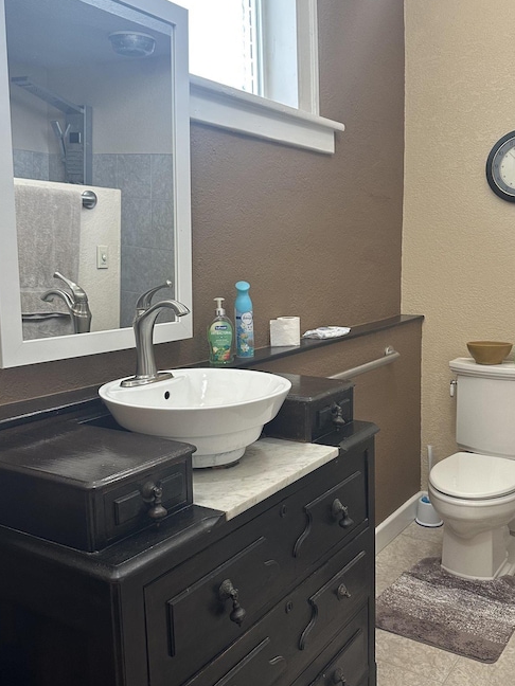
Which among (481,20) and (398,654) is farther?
(481,20)

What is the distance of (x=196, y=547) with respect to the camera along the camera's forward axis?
1167 millimetres

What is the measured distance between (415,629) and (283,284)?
4.15 feet

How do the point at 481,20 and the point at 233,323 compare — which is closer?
the point at 233,323

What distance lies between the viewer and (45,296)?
1.48 metres

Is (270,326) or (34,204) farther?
(270,326)

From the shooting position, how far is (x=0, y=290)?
138cm

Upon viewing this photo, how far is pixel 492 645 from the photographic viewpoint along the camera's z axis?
2152mm

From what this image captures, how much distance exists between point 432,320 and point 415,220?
47 centimetres

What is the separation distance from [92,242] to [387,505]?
1.90 metres

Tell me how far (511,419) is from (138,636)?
208 centimetres

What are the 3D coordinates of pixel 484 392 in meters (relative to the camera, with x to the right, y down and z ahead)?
(0.95, 0.21, 2.77)

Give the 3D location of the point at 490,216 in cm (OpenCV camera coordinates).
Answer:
(101, -55, 291)

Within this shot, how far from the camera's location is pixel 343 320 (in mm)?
2669

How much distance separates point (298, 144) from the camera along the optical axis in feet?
7.63

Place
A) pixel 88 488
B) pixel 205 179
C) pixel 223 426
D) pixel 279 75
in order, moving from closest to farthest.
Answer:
pixel 88 488, pixel 223 426, pixel 205 179, pixel 279 75

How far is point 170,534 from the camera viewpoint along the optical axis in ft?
3.68

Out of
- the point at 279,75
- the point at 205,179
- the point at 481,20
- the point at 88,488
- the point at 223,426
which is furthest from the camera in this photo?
the point at 481,20

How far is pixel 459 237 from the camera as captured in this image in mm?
2995

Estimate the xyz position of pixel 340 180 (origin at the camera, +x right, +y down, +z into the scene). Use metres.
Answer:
(0.32, -0.63, 2.61)

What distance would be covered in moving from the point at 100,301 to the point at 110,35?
0.62 m

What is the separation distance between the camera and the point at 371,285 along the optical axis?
2.88 meters

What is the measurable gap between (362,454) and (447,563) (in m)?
1.16
